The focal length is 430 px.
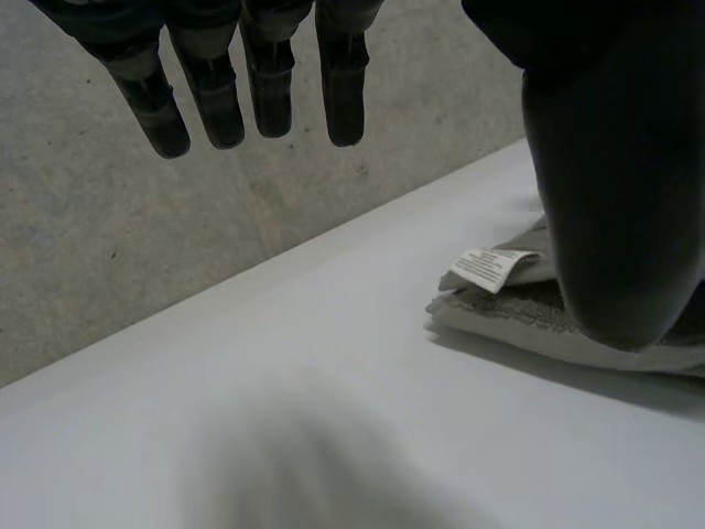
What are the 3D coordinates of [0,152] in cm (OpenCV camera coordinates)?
(-43.2, -14.2, 52.5)

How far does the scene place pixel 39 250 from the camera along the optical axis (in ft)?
1.824

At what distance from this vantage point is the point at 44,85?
0.537 metres

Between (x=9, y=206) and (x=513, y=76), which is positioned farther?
(x=513, y=76)

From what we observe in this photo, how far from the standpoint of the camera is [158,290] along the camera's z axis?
0.632 metres

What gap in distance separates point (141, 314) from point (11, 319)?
0.151 meters

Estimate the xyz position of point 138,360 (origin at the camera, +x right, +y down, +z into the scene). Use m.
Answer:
(-0.234, 0.101, 0.467)

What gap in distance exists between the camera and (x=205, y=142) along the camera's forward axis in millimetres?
639

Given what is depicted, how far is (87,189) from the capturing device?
22.58 inches

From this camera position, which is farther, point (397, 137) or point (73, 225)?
point (397, 137)

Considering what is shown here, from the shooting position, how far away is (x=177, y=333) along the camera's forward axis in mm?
510

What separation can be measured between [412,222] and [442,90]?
0.364m

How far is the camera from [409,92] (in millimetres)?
802

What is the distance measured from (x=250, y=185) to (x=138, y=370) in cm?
34.2

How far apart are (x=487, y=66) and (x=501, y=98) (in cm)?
7.4

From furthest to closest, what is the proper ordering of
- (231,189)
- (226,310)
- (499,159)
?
(499,159) > (231,189) > (226,310)

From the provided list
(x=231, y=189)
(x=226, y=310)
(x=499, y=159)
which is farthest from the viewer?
(x=499, y=159)

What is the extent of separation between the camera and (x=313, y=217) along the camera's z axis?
74.0 centimetres

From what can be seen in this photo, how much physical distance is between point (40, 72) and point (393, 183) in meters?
0.548

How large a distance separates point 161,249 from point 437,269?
16.33 inches

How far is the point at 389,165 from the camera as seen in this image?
0.802 metres

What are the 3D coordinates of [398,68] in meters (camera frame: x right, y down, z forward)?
(0.081, -0.364, 0.785)

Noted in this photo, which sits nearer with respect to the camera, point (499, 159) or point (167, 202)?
point (167, 202)
